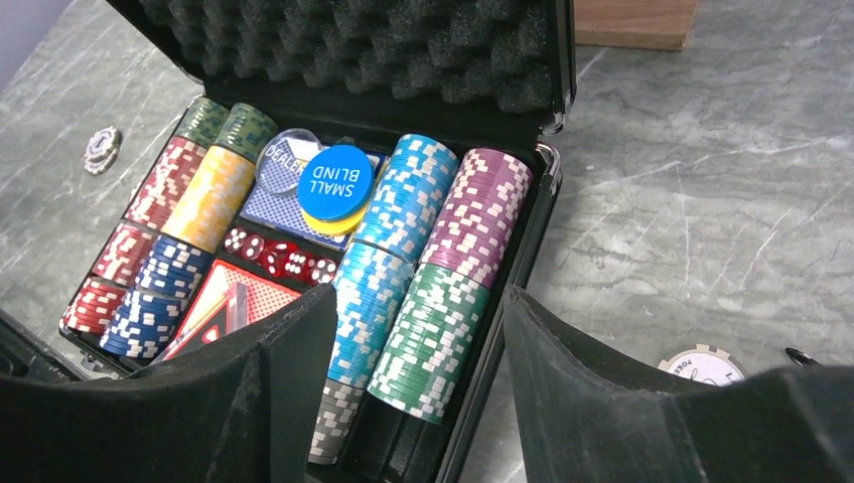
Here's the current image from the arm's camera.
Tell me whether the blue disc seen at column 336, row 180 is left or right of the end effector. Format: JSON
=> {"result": "left"}
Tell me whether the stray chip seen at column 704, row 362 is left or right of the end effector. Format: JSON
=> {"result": "right"}
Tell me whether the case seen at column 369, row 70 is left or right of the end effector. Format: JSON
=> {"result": "left"}
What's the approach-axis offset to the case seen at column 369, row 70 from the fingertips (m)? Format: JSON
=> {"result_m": 0.161}
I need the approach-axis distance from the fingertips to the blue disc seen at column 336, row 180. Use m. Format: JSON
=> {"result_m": 0.114}
